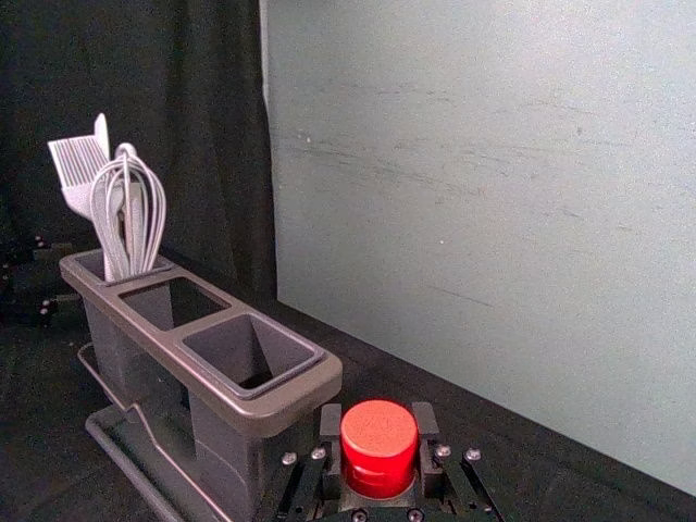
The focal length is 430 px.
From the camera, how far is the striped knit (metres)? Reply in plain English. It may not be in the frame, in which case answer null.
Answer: null
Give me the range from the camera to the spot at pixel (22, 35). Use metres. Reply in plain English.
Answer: Roughly 0.670 m from the viewpoint.
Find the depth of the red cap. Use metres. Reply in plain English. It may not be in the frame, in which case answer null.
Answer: 0.134 m, roughly.
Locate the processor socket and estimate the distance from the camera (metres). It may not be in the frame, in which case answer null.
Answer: null
